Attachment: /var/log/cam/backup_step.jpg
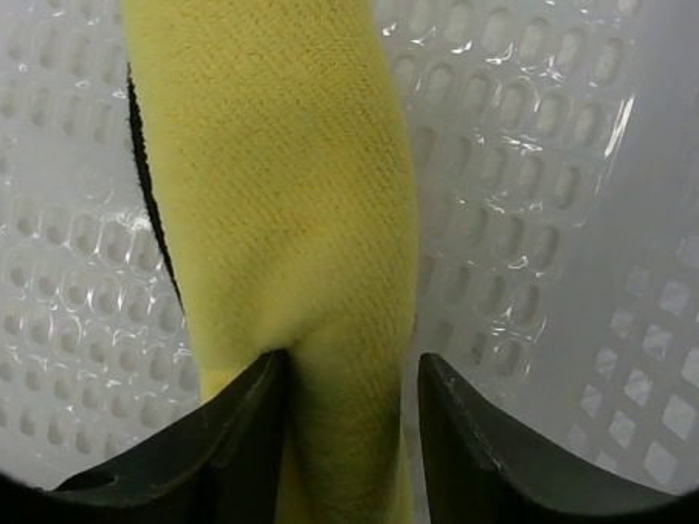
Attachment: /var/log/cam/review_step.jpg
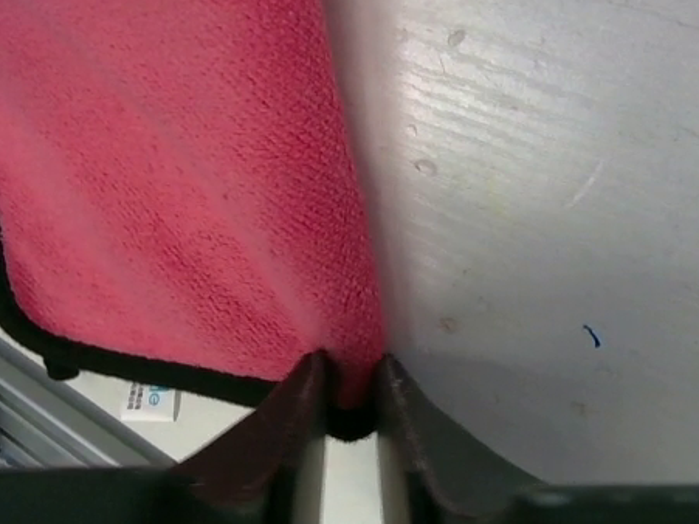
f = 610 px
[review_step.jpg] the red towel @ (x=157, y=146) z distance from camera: 14.2 centimetres
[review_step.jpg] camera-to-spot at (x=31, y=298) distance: 19.1 centimetres
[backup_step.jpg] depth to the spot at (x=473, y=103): 15.5 centimetres
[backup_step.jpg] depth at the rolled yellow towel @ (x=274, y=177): 12.3 centimetres
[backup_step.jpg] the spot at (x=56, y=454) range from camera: 18.9 centimetres
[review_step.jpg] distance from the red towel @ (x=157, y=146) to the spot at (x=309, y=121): 4.3 centimetres
